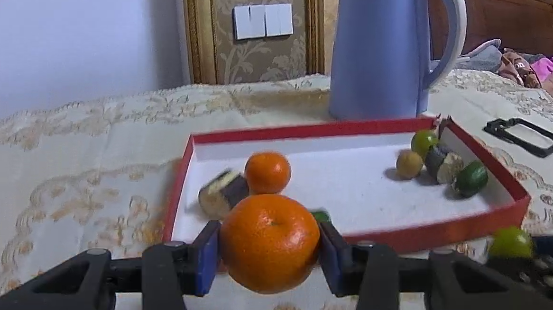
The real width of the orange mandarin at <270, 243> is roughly 3.9 centimeters.
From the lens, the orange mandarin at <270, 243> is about 12.7 centimeters away.
